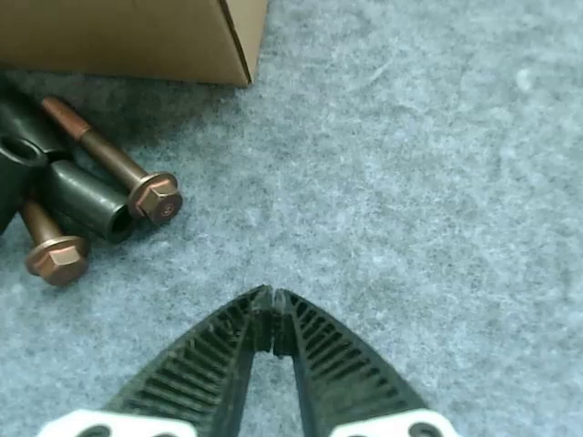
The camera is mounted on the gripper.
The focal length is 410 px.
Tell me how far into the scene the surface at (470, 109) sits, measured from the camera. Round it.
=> 16 cm
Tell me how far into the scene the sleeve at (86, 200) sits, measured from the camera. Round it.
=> 14 cm
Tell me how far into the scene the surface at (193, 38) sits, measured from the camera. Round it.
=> 14 cm
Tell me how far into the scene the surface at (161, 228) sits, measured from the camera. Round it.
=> 15 cm
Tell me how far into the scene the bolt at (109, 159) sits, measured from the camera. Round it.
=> 15 cm
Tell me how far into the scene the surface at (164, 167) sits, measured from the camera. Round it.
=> 16 cm
